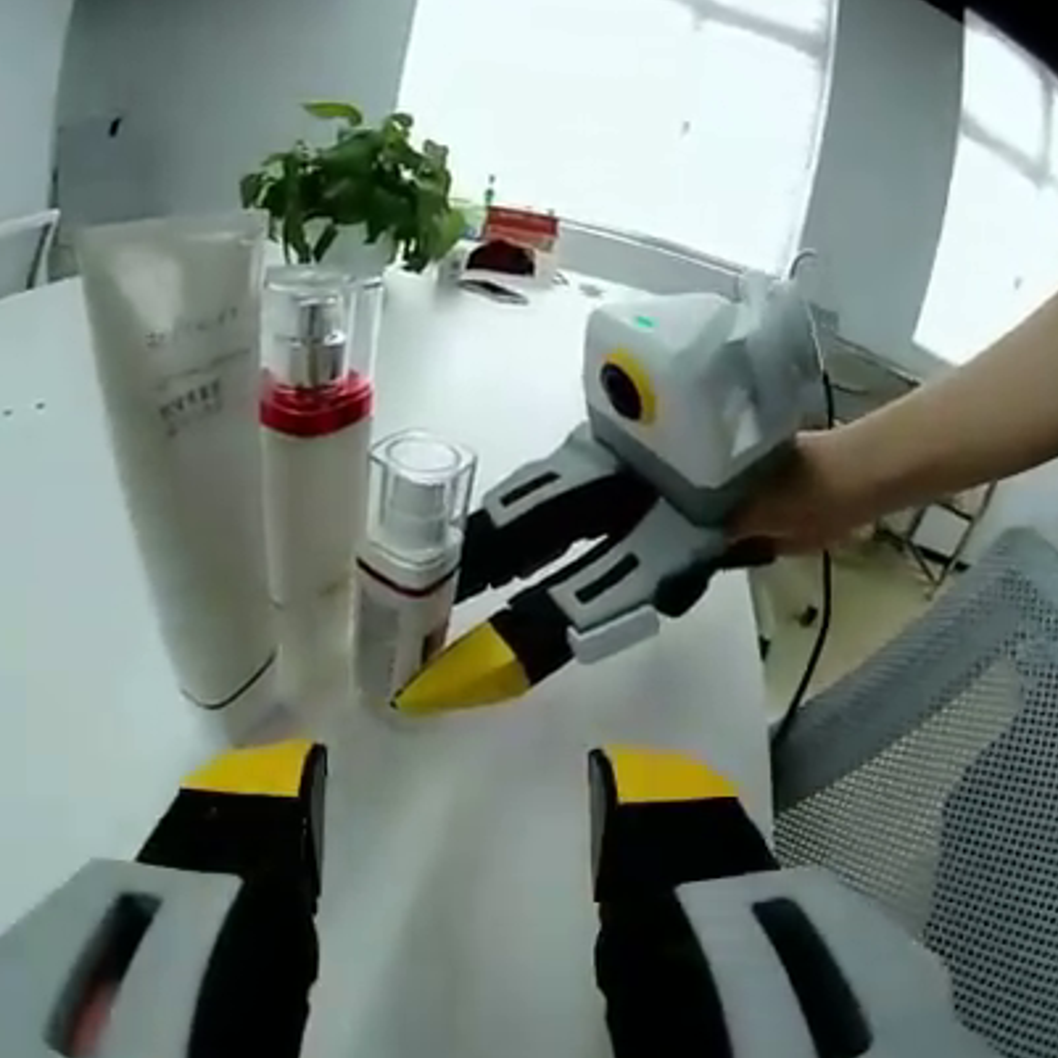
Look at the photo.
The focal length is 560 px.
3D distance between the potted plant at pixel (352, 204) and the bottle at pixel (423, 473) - 77 cm
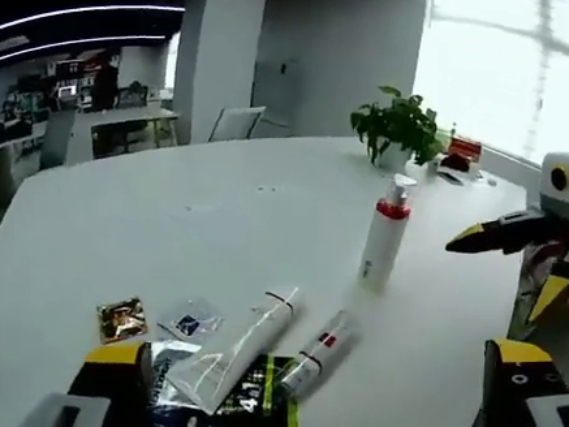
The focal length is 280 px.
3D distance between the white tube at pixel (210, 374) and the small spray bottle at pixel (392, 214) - 28 cm
